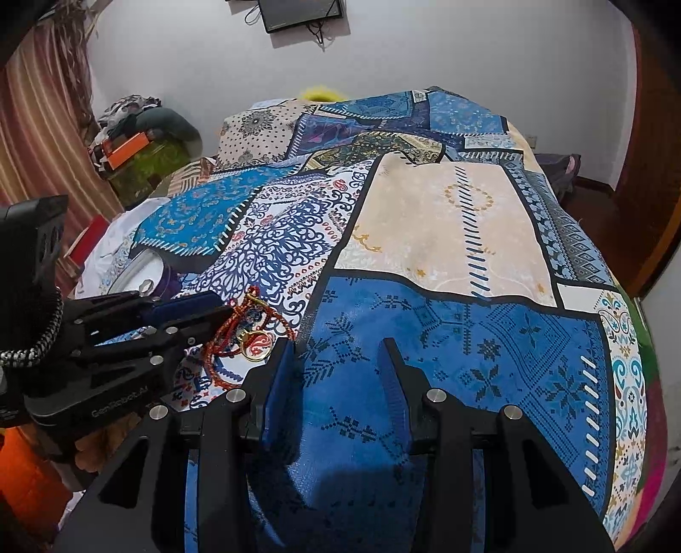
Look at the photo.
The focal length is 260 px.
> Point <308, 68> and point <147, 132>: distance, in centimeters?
101.6
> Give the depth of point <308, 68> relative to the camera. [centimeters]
105.9
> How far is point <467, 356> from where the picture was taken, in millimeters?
117
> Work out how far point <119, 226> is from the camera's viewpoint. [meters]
0.717
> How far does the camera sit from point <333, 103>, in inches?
24.9
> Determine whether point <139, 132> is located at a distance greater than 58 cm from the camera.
yes
